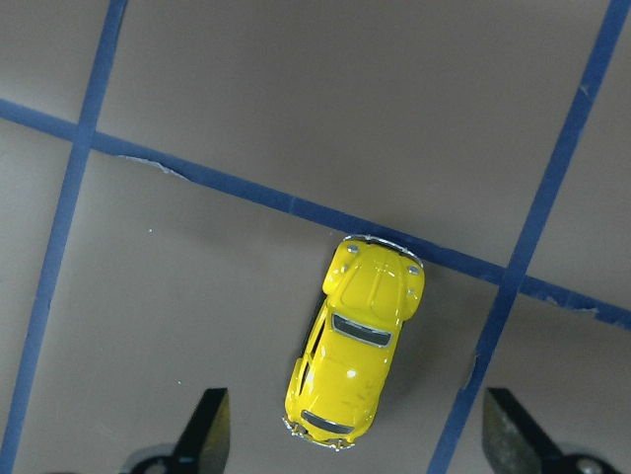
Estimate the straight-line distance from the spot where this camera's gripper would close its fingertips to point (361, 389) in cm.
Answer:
5.5

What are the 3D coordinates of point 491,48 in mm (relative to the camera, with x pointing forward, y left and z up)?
(224, -85, 93)

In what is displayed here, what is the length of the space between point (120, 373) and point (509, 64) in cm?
26.5

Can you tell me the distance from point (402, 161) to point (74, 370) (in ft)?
0.71

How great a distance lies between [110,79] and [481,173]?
0.20m

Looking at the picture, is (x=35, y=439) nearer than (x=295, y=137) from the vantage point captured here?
No

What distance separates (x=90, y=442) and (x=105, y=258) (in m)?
0.11

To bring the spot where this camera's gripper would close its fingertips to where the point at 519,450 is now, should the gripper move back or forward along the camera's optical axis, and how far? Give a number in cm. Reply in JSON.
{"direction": "back", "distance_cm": 4.0}

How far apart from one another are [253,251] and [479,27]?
0.16 m

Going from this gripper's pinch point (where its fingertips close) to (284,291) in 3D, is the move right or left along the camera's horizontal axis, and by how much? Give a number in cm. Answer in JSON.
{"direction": "left", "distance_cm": 3.1}

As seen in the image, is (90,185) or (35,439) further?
(35,439)

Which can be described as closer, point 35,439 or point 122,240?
point 122,240

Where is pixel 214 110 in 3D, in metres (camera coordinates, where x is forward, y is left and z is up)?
(0.237, 0.054, 0.067)

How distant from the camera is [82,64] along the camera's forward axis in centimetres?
23.9

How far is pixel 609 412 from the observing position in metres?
0.24

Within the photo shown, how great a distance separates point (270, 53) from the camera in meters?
0.23

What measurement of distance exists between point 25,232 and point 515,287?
0.27 metres

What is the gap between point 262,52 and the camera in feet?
0.76

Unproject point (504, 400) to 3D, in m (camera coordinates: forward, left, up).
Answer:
(0.137, -0.056, -0.048)

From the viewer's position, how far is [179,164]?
0.795 feet

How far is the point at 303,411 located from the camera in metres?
0.22

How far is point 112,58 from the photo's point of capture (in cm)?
23.8

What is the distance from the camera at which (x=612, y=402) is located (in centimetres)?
24.1

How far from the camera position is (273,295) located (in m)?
0.25

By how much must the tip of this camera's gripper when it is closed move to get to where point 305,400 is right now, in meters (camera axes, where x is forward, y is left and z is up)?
(0.058, 0.019, -0.020)
